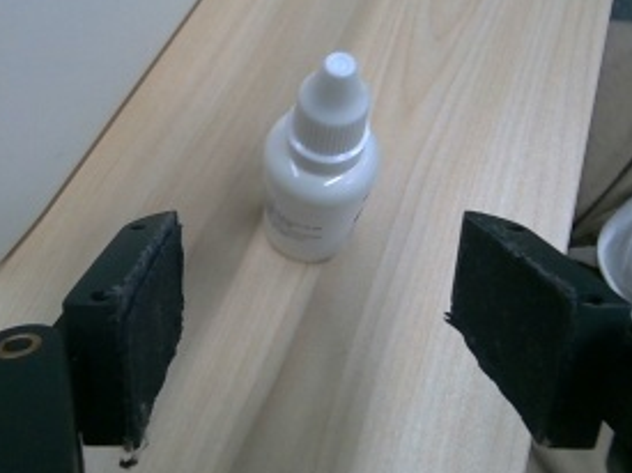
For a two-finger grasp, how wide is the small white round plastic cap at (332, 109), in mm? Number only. 16
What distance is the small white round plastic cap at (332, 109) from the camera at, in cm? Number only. 10.8
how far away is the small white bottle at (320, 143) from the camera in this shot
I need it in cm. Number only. 11.6
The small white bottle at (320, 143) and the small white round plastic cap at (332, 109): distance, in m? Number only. 0.010
